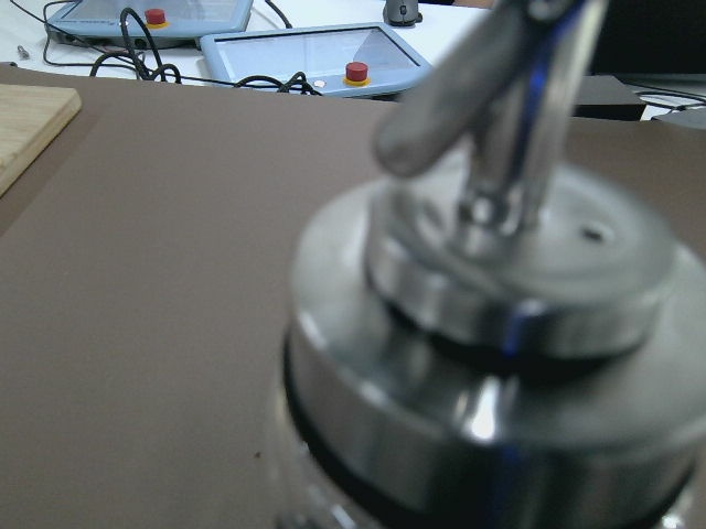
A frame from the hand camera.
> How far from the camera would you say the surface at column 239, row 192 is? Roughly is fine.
34 cm
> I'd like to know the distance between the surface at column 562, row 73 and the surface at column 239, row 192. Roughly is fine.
23 cm
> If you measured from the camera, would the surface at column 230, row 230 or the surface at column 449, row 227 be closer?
the surface at column 449, row 227
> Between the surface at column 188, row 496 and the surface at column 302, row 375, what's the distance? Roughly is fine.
7 cm
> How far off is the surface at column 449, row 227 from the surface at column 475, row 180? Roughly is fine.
2 cm
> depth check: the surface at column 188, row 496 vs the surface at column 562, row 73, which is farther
the surface at column 188, row 496
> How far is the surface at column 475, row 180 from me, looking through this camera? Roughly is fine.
18 cm
